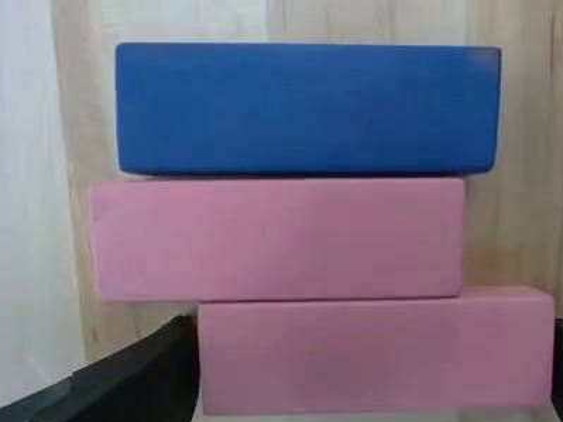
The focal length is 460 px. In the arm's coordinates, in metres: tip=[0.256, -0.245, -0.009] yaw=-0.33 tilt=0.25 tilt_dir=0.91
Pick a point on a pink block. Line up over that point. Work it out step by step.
Pink block: at (394, 354)
Spot straight below the gripper: (373, 338)
Error right in the image ≈ 0.002 m
Error up in the image ≈ 0.002 m
Image right, in the arm's axes = (cos(yaw), sin(yaw)) = (cos(-0.33), sin(-0.33)) = (0.946, -0.324)
Image up, in the arm's axes = (-sin(yaw), cos(yaw)) = (0.324, 0.946)
Move = error right × image right + error up × image up = 0.002 × (0.946, -0.324) + 0.002 × (0.324, 0.946) = (0.003, 0.001) m
Target = tip + move = (0.256, -0.245) + (0.003, 0.001) = (0.259, -0.244) m
Length of the move = √(0.003² + 0.001²) = 0.003 m
Lined up already (within 0.02 m)? 0.003 < 0.02, so yes
